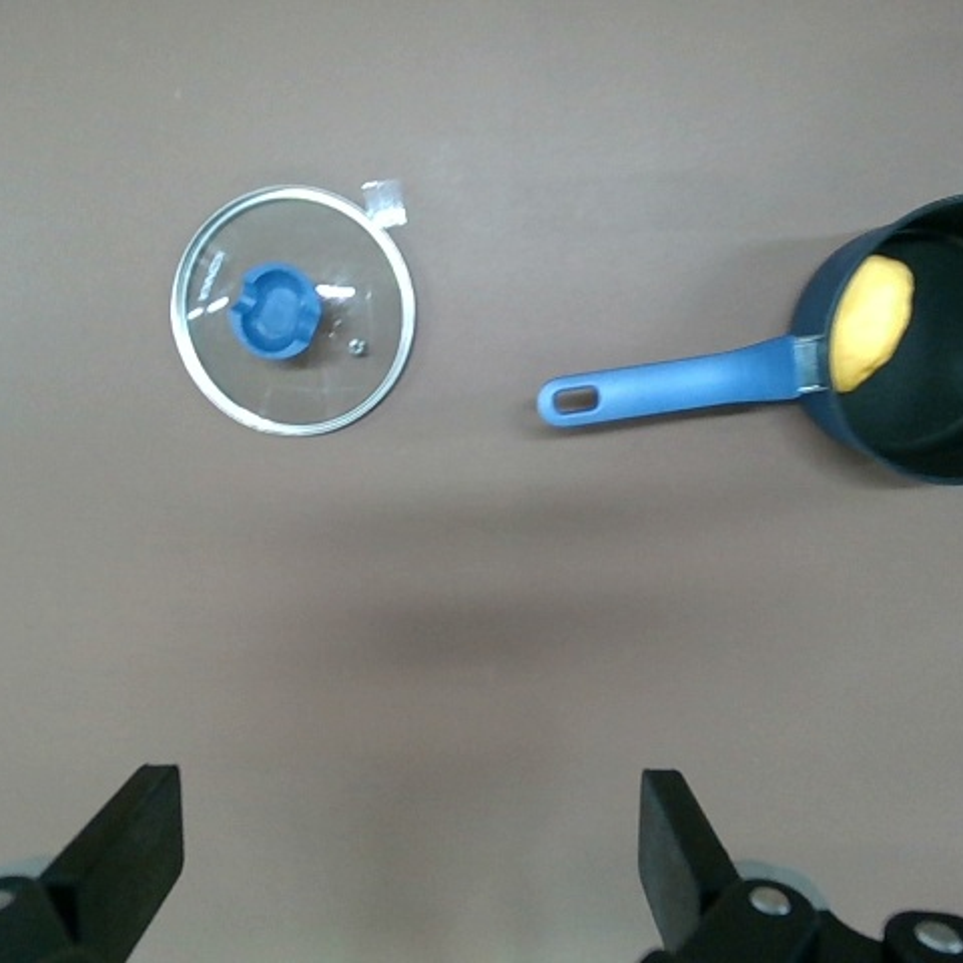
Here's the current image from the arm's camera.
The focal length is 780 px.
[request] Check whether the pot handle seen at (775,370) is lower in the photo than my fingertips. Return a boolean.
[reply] False.
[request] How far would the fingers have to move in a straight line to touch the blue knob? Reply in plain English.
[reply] That's about 39.6 centimeters.
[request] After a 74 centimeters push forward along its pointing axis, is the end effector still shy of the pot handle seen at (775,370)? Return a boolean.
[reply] false
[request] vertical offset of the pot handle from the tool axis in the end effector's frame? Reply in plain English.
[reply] Shift 10.7 centimeters up to line up.
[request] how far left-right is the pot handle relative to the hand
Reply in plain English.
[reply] For the pot handle: 19.6 centimeters right.
